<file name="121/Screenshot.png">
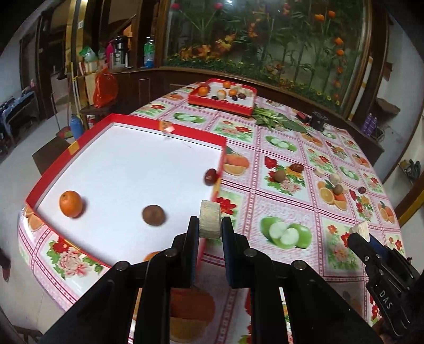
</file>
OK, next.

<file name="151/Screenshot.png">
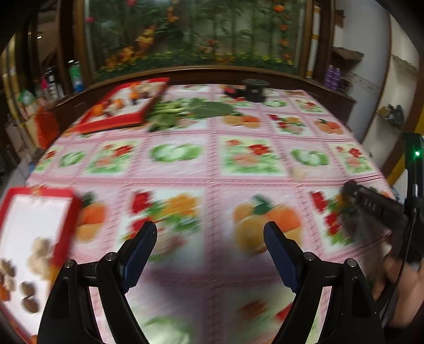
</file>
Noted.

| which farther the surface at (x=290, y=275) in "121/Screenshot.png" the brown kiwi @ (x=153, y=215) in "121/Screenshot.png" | brown kiwi @ (x=153, y=215) in "121/Screenshot.png" |
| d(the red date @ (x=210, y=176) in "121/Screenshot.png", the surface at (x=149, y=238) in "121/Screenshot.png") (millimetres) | 112 |
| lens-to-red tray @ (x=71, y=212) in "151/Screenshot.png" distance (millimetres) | 144 |
